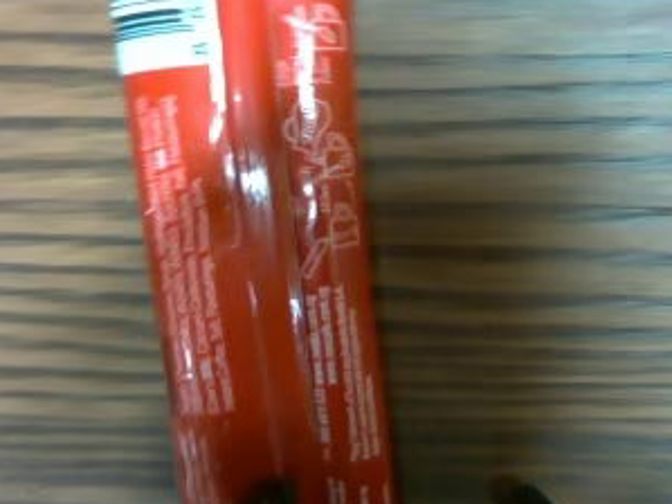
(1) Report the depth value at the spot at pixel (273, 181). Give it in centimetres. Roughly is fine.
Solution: 9 centimetres
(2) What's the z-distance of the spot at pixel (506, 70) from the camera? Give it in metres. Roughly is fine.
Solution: 0.09 metres
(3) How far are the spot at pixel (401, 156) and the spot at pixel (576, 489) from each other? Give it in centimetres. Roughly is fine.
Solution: 5 centimetres
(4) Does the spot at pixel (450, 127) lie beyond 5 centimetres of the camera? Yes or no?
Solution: Yes
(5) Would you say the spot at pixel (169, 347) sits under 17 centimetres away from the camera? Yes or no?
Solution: Yes
